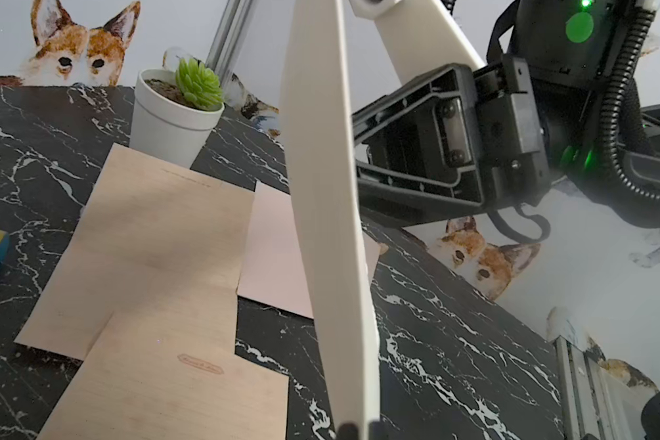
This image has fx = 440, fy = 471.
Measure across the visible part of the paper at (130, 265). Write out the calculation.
True size: about 12.2 cm
Opposite edges: (73, 236), (212, 307)
Size in pixels = sqrt((212 - 73)^2 + (307 - 236)^2) = 156 px
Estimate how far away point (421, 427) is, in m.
0.39
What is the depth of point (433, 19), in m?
0.21
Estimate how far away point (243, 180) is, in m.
0.58
